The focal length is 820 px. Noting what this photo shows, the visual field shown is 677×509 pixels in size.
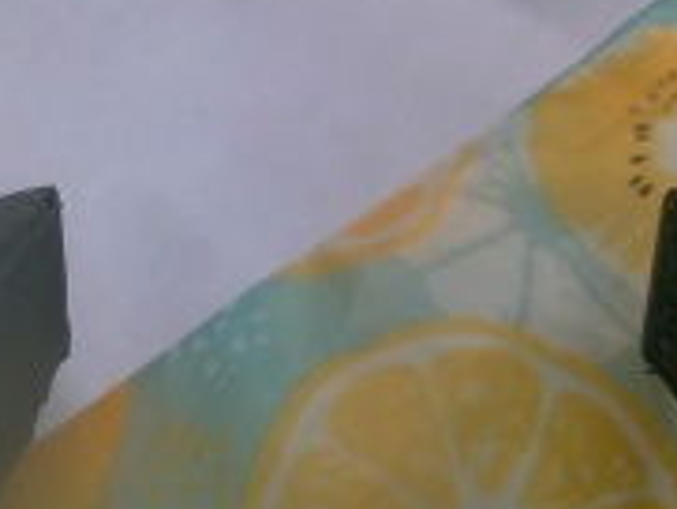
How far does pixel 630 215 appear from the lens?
0.370 ft

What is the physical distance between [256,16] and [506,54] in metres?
0.049

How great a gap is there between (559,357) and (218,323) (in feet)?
0.140

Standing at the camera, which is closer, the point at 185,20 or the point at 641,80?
the point at 641,80

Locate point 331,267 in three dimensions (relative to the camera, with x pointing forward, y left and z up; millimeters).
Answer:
(112, 1, -2)

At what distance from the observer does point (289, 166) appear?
0.141 meters

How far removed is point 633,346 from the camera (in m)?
0.101

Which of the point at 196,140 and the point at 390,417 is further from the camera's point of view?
the point at 196,140

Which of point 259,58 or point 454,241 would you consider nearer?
point 454,241

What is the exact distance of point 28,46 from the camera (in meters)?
0.153

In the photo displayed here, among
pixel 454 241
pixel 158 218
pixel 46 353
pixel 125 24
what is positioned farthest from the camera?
pixel 125 24

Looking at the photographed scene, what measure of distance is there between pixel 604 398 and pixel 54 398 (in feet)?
0.216

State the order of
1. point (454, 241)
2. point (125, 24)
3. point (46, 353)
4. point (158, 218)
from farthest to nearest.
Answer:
point (125, 24) > point (158, 218) > point (454, 241) > point (46, 353)

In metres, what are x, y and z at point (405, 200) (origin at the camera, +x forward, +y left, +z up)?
(0.135, -0.011, 0.009)

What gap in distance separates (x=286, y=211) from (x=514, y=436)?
5.7 cm

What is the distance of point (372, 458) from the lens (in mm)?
94

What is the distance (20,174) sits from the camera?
0.453 feet

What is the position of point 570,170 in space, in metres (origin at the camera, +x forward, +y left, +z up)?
(0.121, -0.034, 0.013)

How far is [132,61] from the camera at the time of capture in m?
0.152

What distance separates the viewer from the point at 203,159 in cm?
14.1

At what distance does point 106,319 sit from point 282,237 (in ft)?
0.101

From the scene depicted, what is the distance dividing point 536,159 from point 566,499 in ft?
0.171

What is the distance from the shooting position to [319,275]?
0.364 ft
